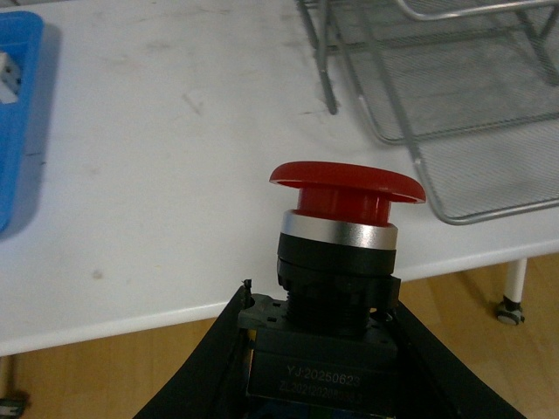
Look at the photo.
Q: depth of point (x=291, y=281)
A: Approximately 80 mm
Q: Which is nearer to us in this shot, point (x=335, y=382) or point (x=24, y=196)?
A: Point (x=335, y=382)
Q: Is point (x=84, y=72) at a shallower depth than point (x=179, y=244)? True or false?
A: False
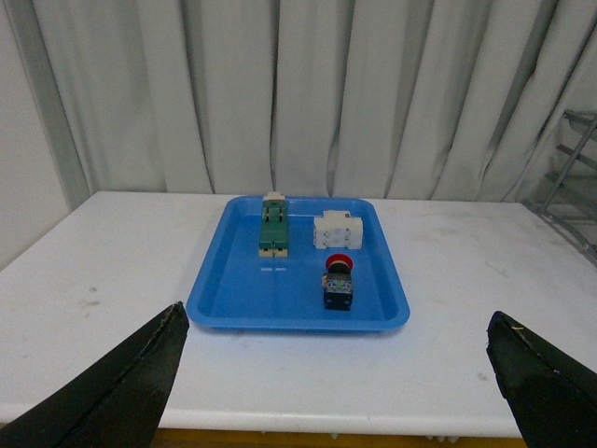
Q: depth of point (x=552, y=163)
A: Approximately 698 mm
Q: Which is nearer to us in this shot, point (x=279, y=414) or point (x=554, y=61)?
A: Point (x=279, y=414)
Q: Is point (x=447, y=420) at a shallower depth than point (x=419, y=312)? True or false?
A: True
